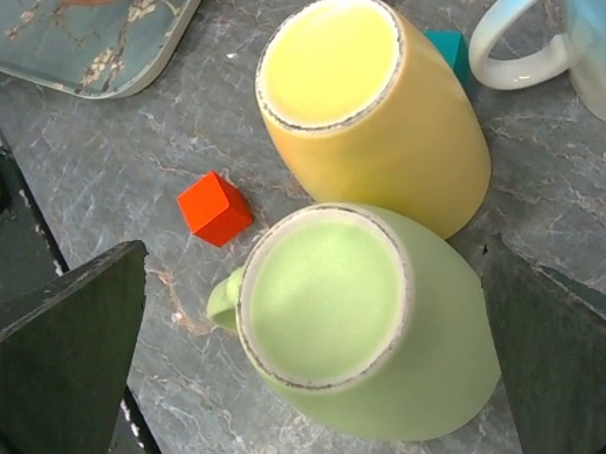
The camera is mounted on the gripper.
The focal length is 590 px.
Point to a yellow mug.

[385, 129]

